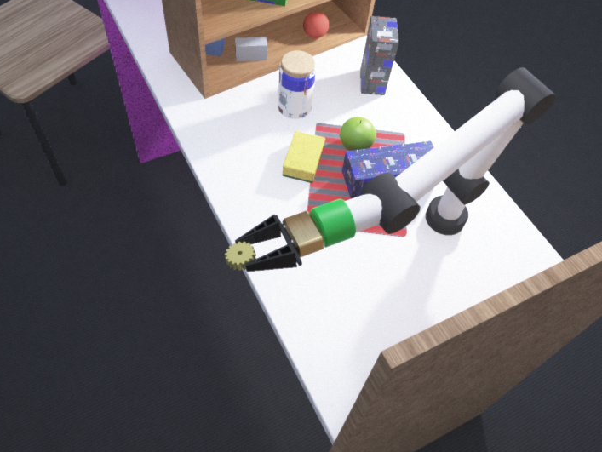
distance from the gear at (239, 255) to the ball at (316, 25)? 0.84m.
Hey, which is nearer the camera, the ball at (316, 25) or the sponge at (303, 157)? The sponge.
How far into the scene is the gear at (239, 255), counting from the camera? 0.82m.
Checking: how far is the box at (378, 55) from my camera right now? 1.31m.
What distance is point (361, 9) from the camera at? 1.49m.
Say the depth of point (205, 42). 1.23m.
